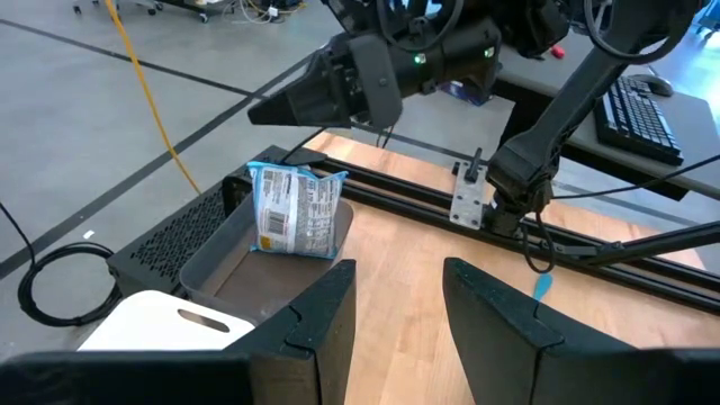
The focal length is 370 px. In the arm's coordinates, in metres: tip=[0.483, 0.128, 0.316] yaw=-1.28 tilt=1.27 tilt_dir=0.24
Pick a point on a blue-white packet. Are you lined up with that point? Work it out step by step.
Blue-white packet: pixel (296, 197)
Where the gripper would land if it went straight down: below the image
Offset right in the image ≈ -0.065 m
Offset up in the image ≈ 0.286 m
Image right, in the arm's axes = (cos(yaw), sin(yaw)) = (cos(-1.28), sin(-1.28)) = (0.287, -0.958)
Image up, in the arm's axes = (-sin(yaw), cos(yaw)) = (0.958, 0.287)
Move = offset right × image right + offset up × image up = -0.065 × (0.287, -0.958) + 0.286 × (0.958, 0.287) = (0.255, 0.144) m
New position = tip + move = (0.483, 0.128) + (0.255, 0.144) = (0.738, 0.272) m
Length of the move = √(0.255² + 0.144²) = 0.293 m
Lined up (within 0.02 m)? 0.293 ≥ 0.02, so no
